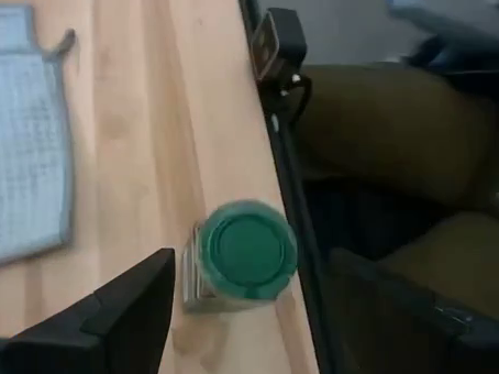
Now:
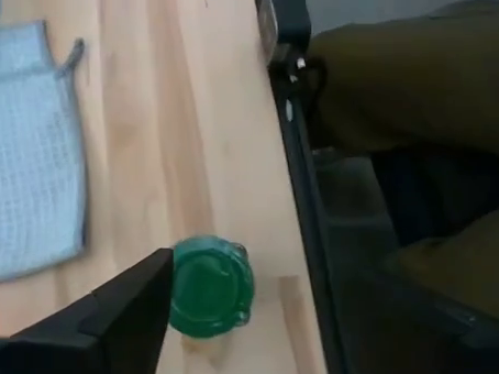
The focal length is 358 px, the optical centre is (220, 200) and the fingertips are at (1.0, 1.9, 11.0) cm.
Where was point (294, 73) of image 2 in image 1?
[285, 87]
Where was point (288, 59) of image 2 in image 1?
[281, 75]
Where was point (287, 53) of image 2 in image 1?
[281, 68]
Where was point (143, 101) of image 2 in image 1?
[135, 98]
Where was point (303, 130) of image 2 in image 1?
[289, 141]
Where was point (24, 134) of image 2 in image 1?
[2, 114]
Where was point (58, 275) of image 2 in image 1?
[31, 268]
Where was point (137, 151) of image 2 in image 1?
[128, 144]
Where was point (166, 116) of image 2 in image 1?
[159, 114]
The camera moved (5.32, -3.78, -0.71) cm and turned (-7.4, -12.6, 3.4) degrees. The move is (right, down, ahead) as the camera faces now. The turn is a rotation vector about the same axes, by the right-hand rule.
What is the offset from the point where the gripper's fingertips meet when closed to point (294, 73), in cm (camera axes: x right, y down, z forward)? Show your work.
Same point in image 1: (285, 87)
Lens distortion: small
With the camera's turn undone = (285, 87) rotated by (7.4, 12.6, -3.4) degrees = (368, 17)
Disparity in x = 368 - 294 = 74 px
Pixels from centre = 368 - 220 = 148 px
Depth = (focal length × move right - pixels from centre × move ahead) / disparity = (358 × 5.32 - 148 × (-0.71)) / 74 = (1904.56 - (-105.08)) / 74 = 2009.64 / 74 = 27.2 cm
Right of the camera = (x - centre x) × depth / focal length = (294 - 220) × 27.2 / 358 = 5.6 cm
Down from the camera = (y - centre y) × depth / focal length = (73 - 200) × 27.2 / 358 = -9.6 cm
Offset = (right, down, depth) - fingertips = (5.6, -9.6, 27.2) - (1.0, 1.9, 11.0) = (4.6, -11.5, 16.2) cm
Is that point where the fingertips would close? no
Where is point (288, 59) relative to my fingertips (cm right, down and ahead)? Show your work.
Same point in image 1: (281, 75)
Lens distortion: small
With the camera's turn undone = (281, 75) rotated by (7.4, 12.6, -3.4) degrees = (363, 3)
Disparity in x = 363 - 288 = 75 px
Pixels from centre = 363 - 220 = 143 px
Depth = (focal length × move right - pixels from centre × move ahead) / disparity = (358 × 5.32 - 143 × (-0.71)) / 75 = (1904.56 - (-101.53)) / 75 = 2006.09 / 75 = 26.7 cm
Right of the camera = (x - centre x) × depth / focal length = (288 - 220) × 26.7 / 358 = 5.1 cm
Down from the camera = (y - centre y) × depth / focal length = (59 - 200) × 26.7 / 358 = -10.5 cm
Offset = (right, down, depth) - fingertips = (5.1, -10.5, 26.7) - (1.0, 1.9, 11.0) = (4.1, -12.4, 15.7) cm
Is that point where the fingertips would close? no
